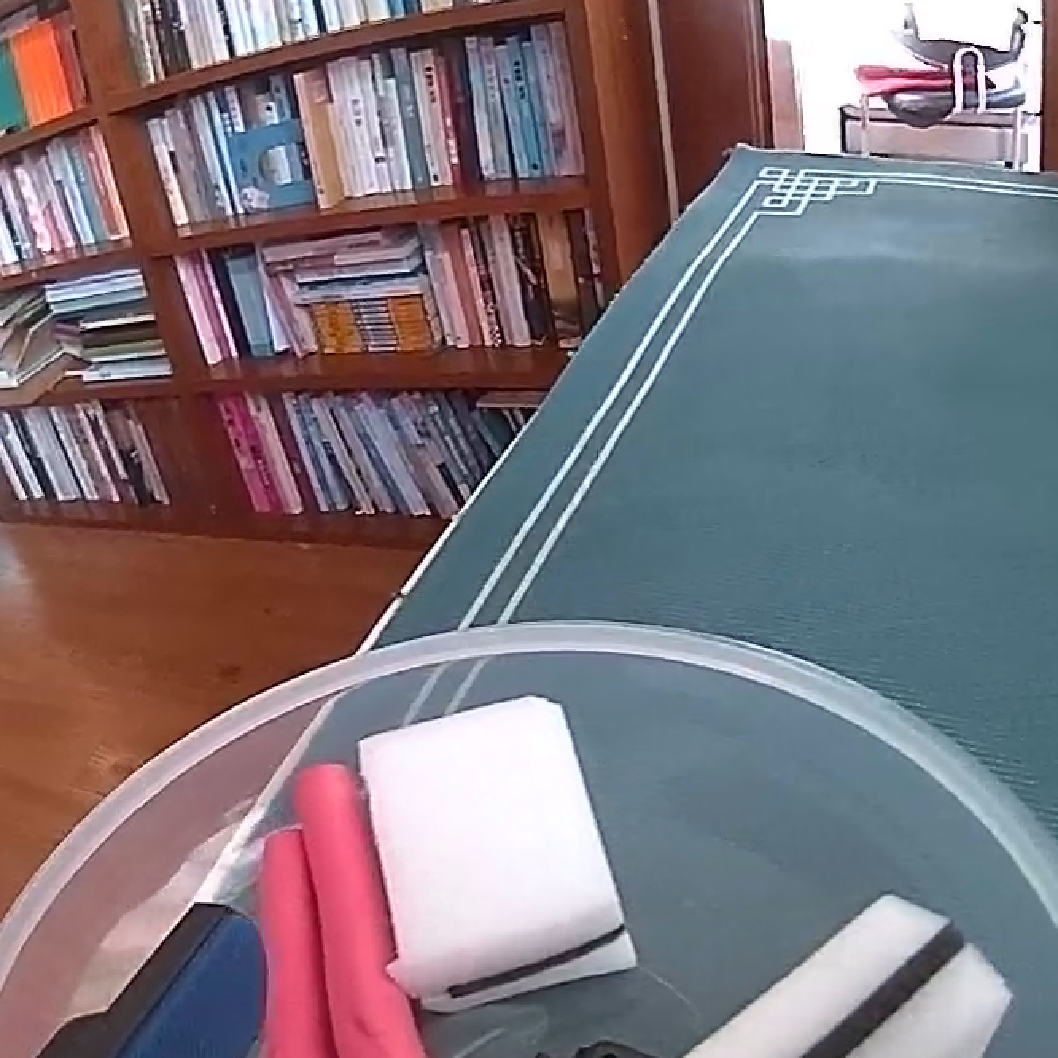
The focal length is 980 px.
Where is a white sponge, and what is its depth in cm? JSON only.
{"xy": [500, 882], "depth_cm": 18.1}
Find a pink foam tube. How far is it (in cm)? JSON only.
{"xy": [341, 1019], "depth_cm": 16.1}
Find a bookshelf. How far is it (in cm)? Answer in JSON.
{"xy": [482, 142], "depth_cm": 114.8}
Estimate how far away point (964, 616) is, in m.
0.27
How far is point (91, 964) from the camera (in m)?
0.18
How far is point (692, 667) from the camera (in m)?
0.22
